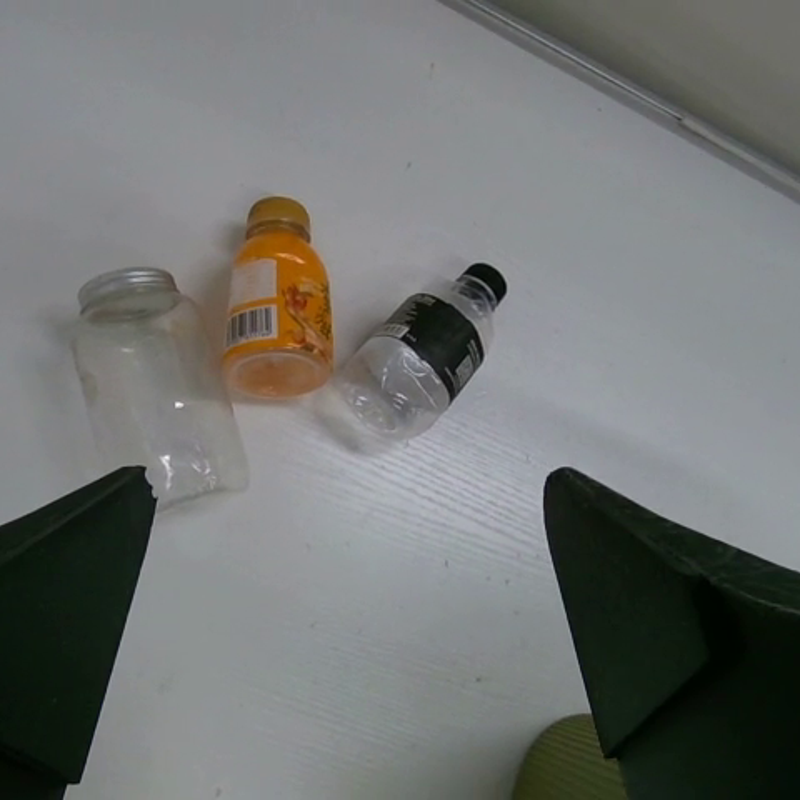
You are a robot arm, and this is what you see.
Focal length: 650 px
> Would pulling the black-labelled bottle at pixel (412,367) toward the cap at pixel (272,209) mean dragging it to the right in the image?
no
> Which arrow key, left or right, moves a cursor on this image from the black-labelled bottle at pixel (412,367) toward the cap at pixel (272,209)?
left
